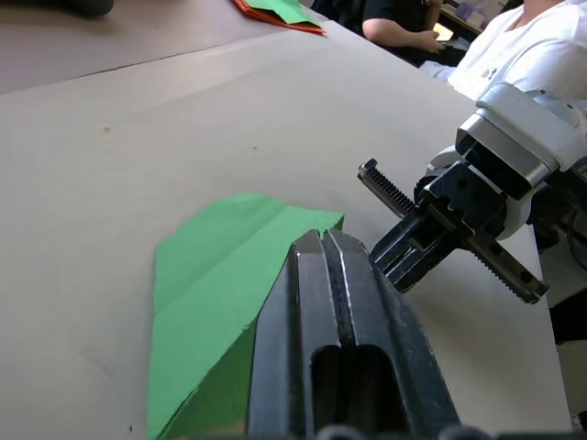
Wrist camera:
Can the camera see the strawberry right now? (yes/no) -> no
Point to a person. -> (514, 47)
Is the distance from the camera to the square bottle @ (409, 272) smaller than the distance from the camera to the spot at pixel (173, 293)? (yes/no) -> no square bottle in this image
